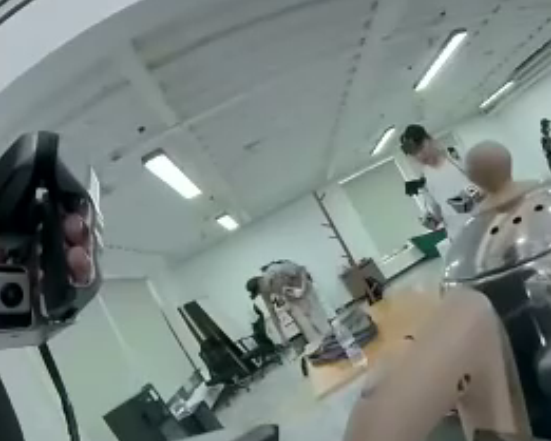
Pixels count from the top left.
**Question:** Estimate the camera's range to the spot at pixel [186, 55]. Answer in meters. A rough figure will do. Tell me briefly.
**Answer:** Its depth is about 2.3 metres.

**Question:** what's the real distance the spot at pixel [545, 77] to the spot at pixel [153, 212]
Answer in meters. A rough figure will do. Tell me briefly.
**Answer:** Just about 6.5 metres.

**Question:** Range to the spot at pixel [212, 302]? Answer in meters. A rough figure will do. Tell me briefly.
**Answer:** Somewhere near 5.7 metres.

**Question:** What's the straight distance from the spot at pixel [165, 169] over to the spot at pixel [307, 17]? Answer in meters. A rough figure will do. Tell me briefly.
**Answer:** Looks like 1.7 metres.

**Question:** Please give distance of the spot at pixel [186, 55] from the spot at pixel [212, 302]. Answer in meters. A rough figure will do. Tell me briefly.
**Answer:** Approximately 4.3 metres.

